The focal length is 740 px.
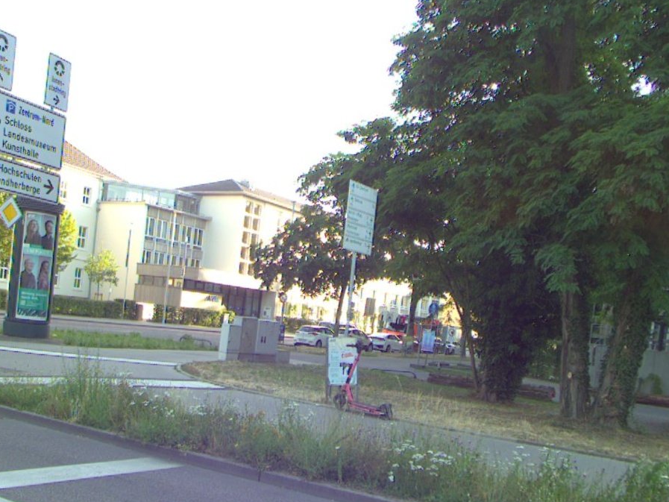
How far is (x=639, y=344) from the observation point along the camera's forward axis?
15934 millimetres

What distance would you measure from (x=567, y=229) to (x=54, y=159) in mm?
9614

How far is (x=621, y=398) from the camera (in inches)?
630

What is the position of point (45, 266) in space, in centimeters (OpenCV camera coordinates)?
(-949, 44, 2328)

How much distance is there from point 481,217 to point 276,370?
7238 mm

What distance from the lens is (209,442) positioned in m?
8.68

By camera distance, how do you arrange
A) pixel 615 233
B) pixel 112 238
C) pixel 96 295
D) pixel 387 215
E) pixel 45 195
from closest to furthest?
pixel 45 195 < pixel 615 233 < pixel 387 215 < pixel 96 295 < pixel 112 238

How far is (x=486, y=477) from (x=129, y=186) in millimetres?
73124

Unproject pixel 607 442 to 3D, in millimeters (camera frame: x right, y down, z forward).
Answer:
(4794, 3299, 13558)

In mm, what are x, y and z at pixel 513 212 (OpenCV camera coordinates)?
(3940, -781, 17384)

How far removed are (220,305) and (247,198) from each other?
15.3 m

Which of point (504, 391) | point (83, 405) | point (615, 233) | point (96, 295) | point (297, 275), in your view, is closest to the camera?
point (83, 405)

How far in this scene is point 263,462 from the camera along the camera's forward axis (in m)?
8.01

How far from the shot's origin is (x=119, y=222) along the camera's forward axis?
73.3 metres

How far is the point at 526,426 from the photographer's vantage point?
14.1 metres

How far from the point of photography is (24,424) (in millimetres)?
9371

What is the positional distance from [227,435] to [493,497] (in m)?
3.06

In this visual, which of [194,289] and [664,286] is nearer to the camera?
[664,286]

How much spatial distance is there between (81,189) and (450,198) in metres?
61.1

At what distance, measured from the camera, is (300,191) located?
4079 cm

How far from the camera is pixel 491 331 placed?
68.6 feet

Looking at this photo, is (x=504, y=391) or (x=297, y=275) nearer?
(x=504, y=391)

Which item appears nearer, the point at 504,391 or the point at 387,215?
the point at 387,215
